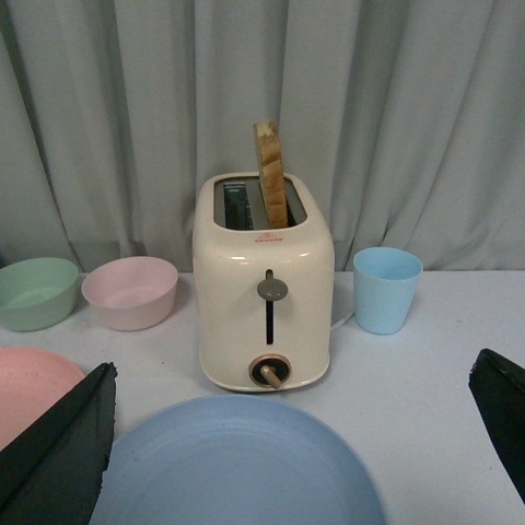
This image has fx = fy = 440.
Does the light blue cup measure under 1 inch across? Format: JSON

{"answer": false}

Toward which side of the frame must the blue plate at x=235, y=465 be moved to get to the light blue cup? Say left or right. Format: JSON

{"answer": "right"}

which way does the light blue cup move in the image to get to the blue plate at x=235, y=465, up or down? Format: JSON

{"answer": "down"}

